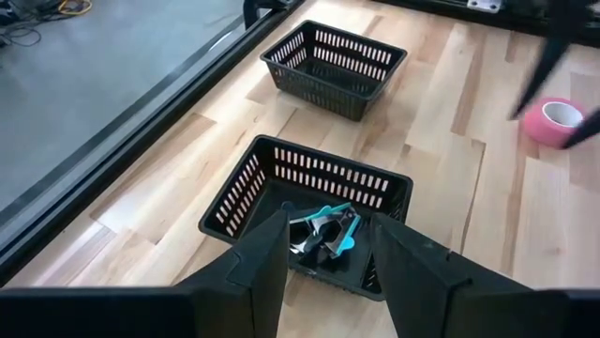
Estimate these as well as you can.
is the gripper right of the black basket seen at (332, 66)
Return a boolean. False
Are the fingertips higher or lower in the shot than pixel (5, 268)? Higher
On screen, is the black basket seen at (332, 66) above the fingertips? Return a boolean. True
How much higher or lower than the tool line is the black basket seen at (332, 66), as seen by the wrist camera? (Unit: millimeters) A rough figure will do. 49 up
